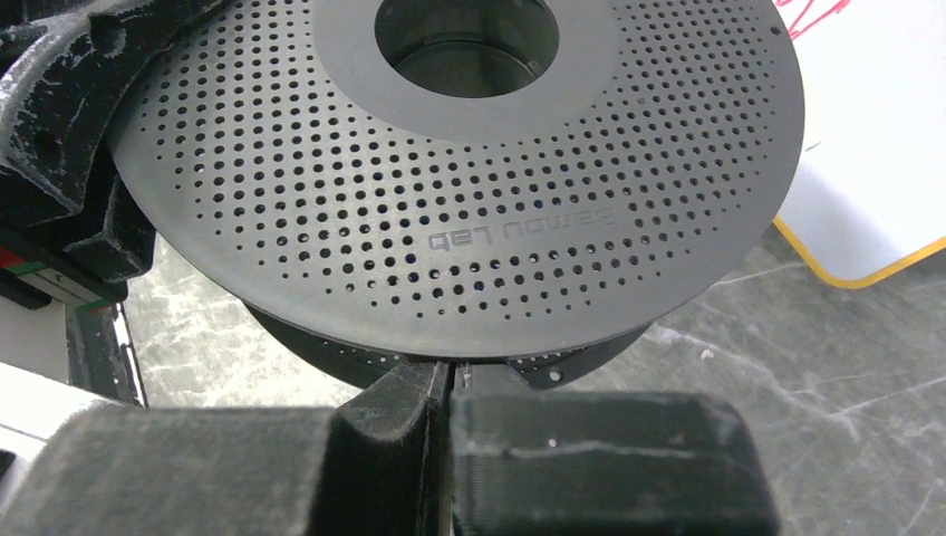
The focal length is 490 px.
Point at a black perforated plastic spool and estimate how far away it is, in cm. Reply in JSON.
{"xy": [425, 240], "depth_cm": 10.3}
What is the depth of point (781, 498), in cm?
35.1
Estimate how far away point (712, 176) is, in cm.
11.4
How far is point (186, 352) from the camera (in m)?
0.448
